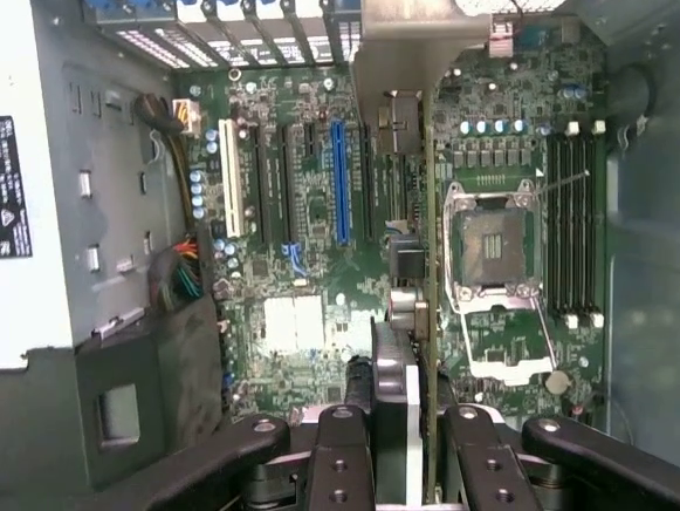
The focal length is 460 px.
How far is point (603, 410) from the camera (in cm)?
37.5
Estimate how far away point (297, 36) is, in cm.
28.1
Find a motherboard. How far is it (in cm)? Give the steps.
Pixel: (302, 199)
Edges: (213, 261), (603, 213)
Apparent size = √((603 − 213)² + (261 − 213)²) = 393 px
Real size ≈ 30.7 cm
Distance from the camera = focal length × real size ÷ apparent size = 460 × 30.7 ÷ 393 = 35.9 cm
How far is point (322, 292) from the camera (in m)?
0.361
